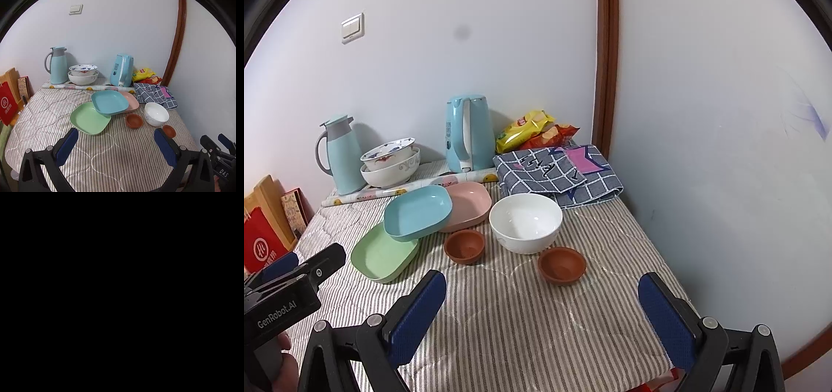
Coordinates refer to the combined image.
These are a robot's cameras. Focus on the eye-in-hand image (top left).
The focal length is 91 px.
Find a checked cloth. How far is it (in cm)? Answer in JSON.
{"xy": [155, 94], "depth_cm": 51.3}
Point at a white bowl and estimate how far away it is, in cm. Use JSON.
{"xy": [156, 114], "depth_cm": 40.2}
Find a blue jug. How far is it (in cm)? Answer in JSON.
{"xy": [57, 64], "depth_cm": 42.6}
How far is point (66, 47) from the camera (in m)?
0.475
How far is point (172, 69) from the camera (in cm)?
63.9
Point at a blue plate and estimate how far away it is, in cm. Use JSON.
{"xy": [110, 102], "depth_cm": 39.3}
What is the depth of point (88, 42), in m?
0.491
